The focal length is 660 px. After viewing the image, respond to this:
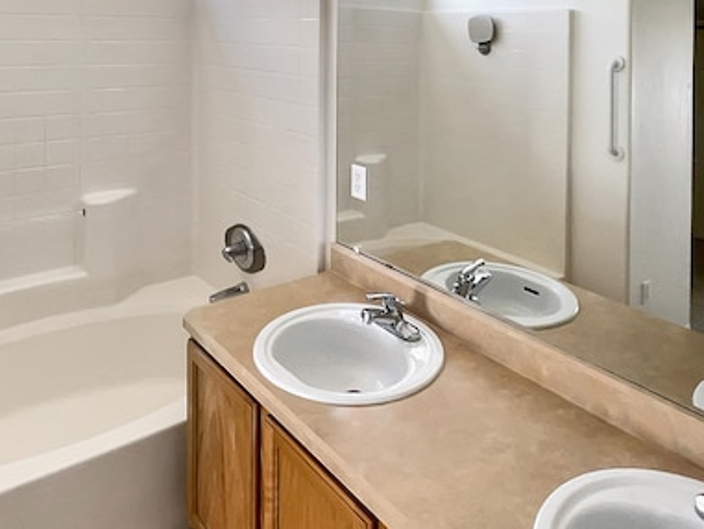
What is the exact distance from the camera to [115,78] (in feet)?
9.58

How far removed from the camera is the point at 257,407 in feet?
5.50

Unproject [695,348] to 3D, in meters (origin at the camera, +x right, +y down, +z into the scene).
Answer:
(0.71, 0.17, 1.39)

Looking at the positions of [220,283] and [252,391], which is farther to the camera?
[220,283]

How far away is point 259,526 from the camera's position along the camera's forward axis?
1.70m

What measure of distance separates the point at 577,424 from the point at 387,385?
0.59 metres

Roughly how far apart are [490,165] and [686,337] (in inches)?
27.1

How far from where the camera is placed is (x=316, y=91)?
2317 mm

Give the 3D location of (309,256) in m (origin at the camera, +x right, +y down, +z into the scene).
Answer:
(-0.16, -0.03, 2.49)

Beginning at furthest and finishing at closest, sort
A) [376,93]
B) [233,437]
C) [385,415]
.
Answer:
[376,93]
[233,437]
[385,415]

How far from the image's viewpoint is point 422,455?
4.42ft

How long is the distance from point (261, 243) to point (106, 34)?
45.7 inches

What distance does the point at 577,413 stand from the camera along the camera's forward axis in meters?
1.50

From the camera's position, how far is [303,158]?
244cm

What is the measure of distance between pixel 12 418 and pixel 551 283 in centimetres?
222

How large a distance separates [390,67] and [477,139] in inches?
17.2

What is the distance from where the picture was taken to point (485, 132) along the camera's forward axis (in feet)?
6.10

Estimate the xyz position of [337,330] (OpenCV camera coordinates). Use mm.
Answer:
(-46, 200, 2021)

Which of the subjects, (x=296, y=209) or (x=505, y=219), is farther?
(x=296, y=209)

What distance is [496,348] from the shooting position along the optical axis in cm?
174

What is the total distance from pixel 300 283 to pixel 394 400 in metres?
0.84

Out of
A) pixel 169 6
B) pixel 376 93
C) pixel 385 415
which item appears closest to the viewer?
pixel 385 415
